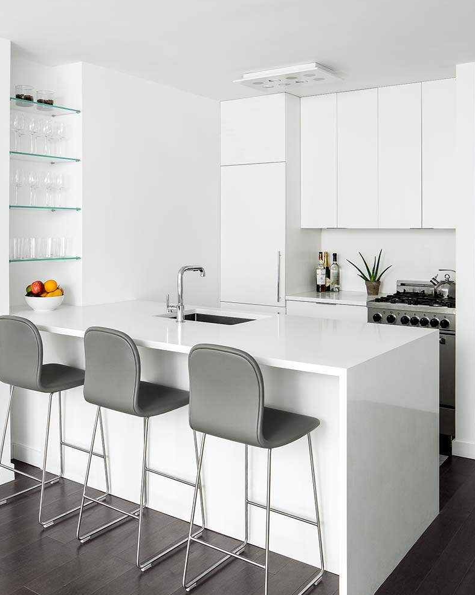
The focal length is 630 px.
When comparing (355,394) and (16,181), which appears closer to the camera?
(355,394)

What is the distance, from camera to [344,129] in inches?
196

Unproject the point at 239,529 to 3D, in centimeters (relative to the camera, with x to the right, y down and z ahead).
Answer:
(1, 113, 308)

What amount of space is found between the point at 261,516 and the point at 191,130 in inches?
124

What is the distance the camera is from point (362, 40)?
11.9ft

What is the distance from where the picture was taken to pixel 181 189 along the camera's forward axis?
4.99 m

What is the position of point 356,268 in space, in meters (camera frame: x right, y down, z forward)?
(1.03, -0.25, 5.47)

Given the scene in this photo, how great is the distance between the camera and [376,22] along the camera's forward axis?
10.9 feet

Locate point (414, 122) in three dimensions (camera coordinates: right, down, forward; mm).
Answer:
(1297, -1277, 4660)

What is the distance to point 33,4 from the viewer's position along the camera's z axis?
3.07 meters

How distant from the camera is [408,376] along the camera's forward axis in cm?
293

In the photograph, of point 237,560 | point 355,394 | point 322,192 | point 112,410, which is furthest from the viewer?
point 322,192

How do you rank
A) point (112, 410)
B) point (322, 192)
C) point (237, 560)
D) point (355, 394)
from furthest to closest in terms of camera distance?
point (322, 192) → point (112, 410) → point (237, 560) → point (355, 394)

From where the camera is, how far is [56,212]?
429 cm

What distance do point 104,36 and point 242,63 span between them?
37.4 inches

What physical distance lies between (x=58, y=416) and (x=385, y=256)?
296 cm

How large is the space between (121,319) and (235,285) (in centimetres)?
184

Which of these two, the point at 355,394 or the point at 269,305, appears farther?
the point at 269,305

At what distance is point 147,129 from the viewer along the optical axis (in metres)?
4.64

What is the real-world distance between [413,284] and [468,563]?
2606 millimetres

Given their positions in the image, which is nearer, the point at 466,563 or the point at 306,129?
the point at 466,563

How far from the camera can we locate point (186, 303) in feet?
16.5

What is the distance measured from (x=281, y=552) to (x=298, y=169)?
3213 millimetres
